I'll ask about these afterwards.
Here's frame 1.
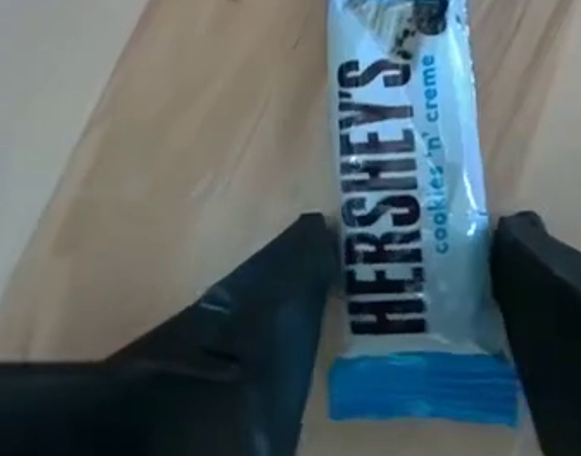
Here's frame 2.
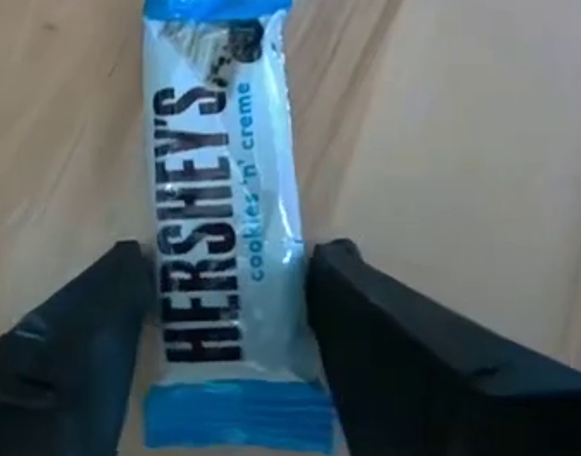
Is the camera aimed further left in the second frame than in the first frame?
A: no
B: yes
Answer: A
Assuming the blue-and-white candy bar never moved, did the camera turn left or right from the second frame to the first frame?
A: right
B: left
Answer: B
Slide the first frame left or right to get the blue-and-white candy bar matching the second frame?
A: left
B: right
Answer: A
